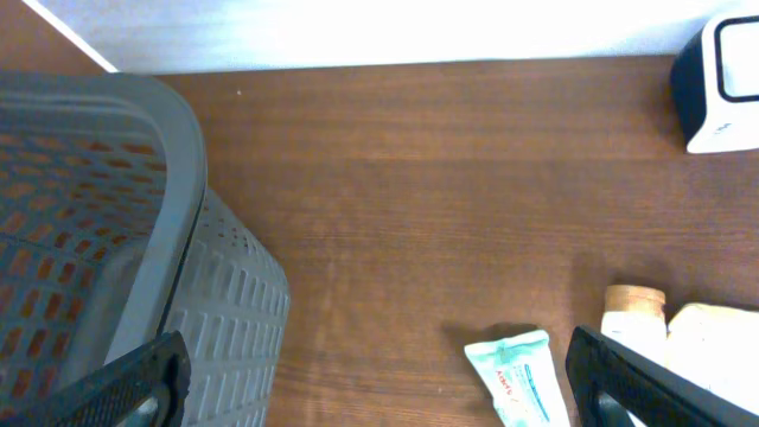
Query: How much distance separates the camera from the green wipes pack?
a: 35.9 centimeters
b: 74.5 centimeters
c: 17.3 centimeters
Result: a: 35.9 centimeters
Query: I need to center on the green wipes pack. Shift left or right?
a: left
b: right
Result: b: right
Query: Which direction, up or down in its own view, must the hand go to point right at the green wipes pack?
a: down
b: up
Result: a: down
